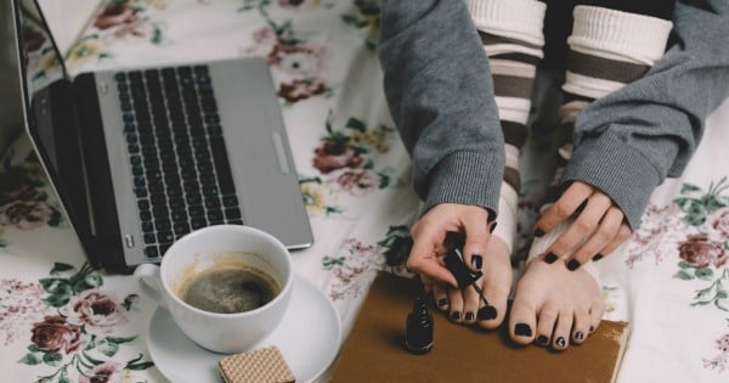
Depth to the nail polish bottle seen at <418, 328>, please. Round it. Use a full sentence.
From the lens, the nail polish bottle seen at <418, 328> is about 1.3 m away.

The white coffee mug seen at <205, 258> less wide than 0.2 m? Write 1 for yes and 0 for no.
1

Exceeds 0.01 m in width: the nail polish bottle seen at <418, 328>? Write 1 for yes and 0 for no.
1

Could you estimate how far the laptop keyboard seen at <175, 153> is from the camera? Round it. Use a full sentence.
The laptop keyboard seen at <175, 153> appears at a camera distance of 1.5 m.

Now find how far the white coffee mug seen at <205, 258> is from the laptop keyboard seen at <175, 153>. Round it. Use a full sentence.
The actual distance between the laptop keyboard seen at <175, 153> and the white coffee mug seen at <205, 258> is close to 0.2 m.

